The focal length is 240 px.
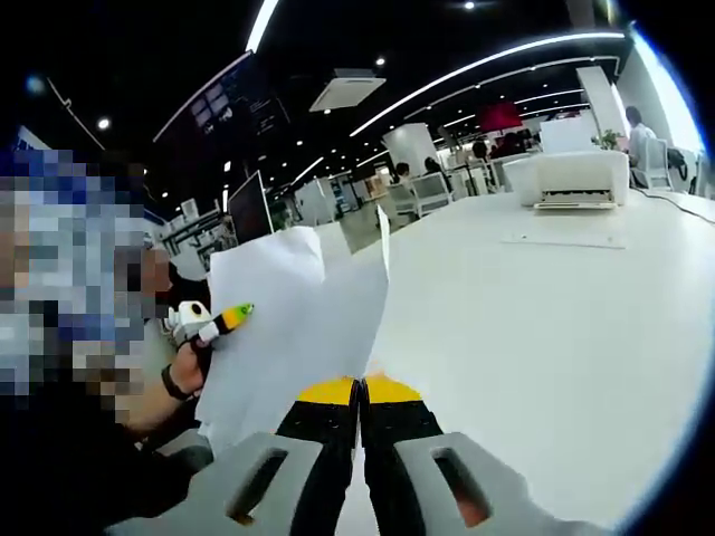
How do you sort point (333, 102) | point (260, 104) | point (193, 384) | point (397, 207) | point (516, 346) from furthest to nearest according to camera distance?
point (397, 207)
point (333, 102)
point (260, 104)
point (193, 384)
point (516, 346)

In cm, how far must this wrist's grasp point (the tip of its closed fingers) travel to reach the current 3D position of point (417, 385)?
9.8

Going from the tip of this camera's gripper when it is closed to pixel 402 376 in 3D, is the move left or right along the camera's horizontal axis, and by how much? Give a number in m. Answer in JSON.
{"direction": "right", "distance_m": 0.034}

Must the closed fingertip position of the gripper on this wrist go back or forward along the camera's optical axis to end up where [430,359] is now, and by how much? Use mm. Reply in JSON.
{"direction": "forward", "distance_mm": 97}

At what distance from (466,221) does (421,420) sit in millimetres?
705

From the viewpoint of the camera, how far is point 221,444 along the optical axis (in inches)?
6.93

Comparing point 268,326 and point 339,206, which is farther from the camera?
point 339,206

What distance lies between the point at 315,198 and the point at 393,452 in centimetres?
352.4

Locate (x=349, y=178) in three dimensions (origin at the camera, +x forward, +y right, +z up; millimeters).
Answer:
(4937, -197, 2072)

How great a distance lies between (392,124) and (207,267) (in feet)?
17.336

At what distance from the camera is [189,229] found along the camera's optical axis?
147.98 inches

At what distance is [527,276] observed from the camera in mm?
279

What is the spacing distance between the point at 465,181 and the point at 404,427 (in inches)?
156.46

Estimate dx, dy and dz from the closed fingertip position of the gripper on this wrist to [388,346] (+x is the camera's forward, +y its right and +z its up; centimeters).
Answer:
(14.5, 2.5, -3.5)

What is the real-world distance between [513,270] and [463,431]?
0.270m

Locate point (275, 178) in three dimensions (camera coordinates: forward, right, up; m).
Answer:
(4.640, -1.805, 2.043)

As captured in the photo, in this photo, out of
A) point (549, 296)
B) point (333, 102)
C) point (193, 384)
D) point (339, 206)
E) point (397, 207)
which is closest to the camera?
point (549, 296)

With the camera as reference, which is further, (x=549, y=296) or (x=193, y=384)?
(x=193, y=384)

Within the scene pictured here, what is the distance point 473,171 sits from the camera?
3.503 meters

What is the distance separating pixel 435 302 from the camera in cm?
32.7

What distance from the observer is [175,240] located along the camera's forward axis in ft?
12.027

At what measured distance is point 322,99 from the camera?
2.672m

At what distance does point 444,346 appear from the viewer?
0.234m

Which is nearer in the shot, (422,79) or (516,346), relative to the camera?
(516,346)

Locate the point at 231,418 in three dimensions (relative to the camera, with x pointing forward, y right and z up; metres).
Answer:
(0.218, -0.155, -0.181)

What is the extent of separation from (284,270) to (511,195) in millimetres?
936

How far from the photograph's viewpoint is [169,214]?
3776mm
